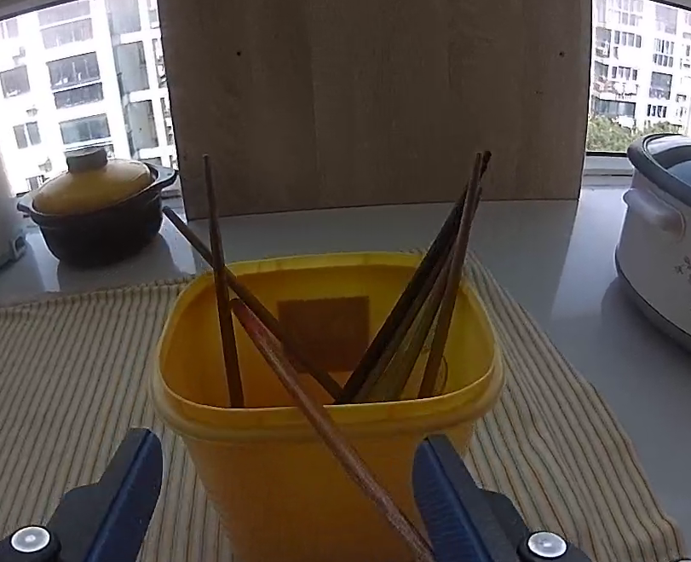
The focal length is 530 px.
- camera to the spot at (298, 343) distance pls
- 28.7 cm
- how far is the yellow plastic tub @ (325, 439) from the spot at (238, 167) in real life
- 51.0 cm
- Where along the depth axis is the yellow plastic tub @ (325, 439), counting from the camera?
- 17.1 cm
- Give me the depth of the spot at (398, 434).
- 17.8 cm
